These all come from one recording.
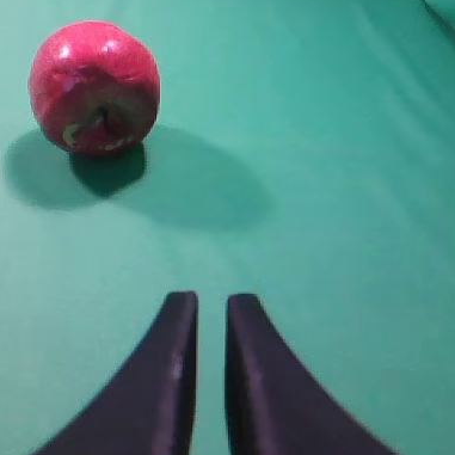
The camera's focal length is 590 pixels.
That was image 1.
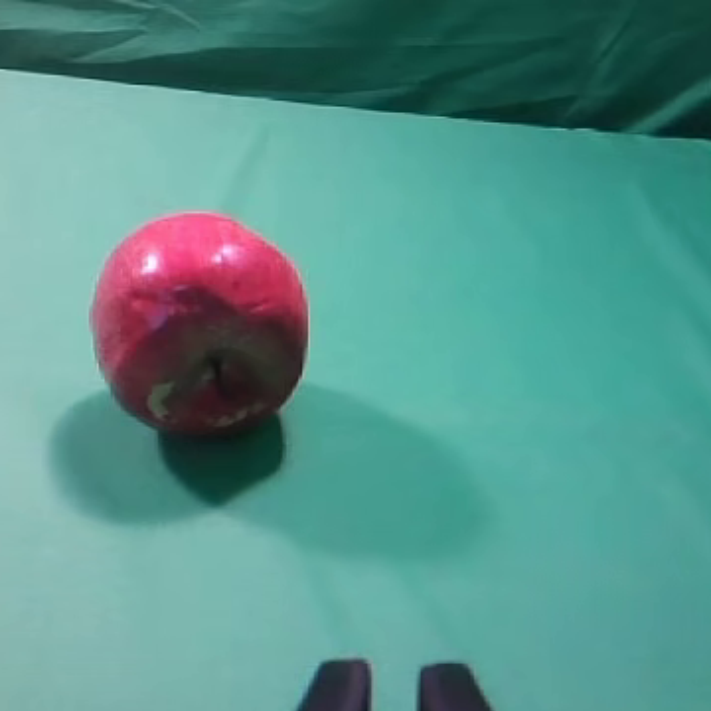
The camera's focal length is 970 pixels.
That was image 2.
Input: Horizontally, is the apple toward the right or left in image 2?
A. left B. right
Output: A
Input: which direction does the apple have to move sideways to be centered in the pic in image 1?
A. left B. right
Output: B
